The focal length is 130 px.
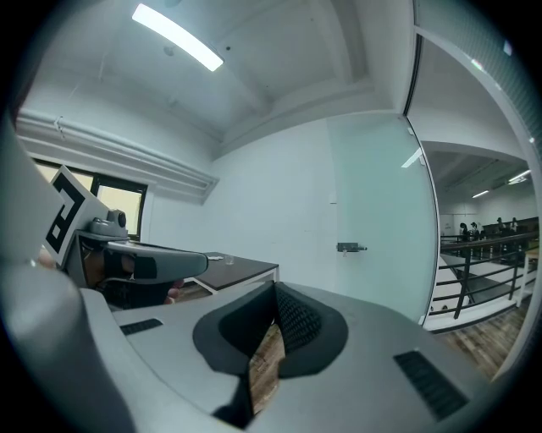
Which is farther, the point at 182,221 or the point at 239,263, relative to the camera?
the point at 182,221

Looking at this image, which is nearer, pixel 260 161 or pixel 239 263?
pixel 239 263

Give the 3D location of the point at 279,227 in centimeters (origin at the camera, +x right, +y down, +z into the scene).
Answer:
(8.7, 11.5, 158.4)

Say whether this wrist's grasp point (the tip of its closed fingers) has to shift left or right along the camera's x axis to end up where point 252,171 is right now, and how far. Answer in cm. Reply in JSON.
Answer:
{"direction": "left", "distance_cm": 29.2}

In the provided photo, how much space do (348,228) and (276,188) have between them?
998 millimetres

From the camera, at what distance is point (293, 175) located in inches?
61.37

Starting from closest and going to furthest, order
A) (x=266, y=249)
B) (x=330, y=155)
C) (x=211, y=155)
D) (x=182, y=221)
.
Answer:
(x=330, y=155) < (x=266, y=249) < (x=182, y=221) < (x=211, y=155)

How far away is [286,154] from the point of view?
1.646 m

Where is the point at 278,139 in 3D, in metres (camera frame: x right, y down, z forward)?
(0.093, -1.183, 1.753)

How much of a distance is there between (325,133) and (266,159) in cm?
89.6

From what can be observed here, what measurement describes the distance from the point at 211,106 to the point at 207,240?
9.294ft

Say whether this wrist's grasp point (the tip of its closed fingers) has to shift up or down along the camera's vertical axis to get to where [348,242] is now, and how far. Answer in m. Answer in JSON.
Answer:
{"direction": "down", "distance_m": 0.173}

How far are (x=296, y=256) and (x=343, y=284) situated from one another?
57.4 cm

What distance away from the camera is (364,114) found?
1079mm

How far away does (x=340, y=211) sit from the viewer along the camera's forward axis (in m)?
1.154

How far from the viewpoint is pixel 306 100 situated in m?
1.764

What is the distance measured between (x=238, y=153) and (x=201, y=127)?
1.353m

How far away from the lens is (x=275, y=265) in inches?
58.46

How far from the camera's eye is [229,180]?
2190 millimetres

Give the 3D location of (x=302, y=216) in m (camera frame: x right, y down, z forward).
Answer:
(0.350, -0.020, 1.441)

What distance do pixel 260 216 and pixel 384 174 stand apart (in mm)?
1517

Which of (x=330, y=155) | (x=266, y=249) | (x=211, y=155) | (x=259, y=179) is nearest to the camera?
(x=330, y=155)

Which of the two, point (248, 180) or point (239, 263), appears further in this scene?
point (248, 180)

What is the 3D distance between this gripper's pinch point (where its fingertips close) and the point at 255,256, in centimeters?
169.6

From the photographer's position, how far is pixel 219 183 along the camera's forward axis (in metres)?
2.352

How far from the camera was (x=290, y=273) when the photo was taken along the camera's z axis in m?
1.429

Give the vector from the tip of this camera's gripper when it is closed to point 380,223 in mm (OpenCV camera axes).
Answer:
(978, -1, 844)
